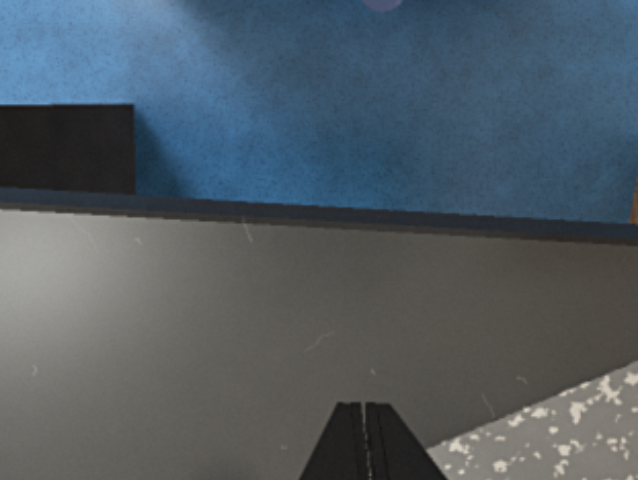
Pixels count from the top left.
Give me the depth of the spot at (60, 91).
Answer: 40.3 inches
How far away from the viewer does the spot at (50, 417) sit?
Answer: 7.5 inches
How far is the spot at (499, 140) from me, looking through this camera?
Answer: 40.8 inches
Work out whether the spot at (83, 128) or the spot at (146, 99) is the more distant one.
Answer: the spot at (146, 99)
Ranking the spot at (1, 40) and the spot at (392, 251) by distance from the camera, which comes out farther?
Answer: the spot at (1, 40)
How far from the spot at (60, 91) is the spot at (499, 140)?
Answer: 34.8 inches
